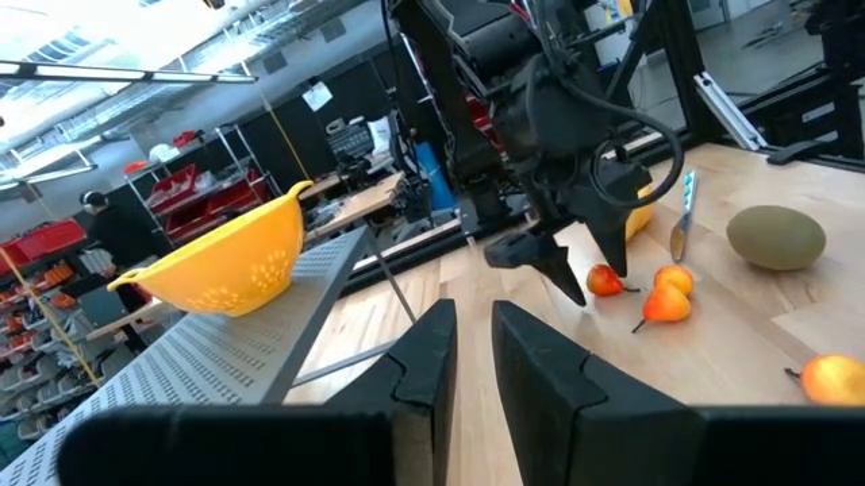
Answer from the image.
Q: Judging by the photo, is the yellow colander left of the gripper fingertips or right of them?
A: left
Q: Looking through the camera, how would the yellow colander at (223, 276) have to move, left/right, up/down and forward/back, to end up at the olive-green oval fruit at (776, 236)? Give it in cm.
A: right 44.0, then up 3.1, then forward 0.5
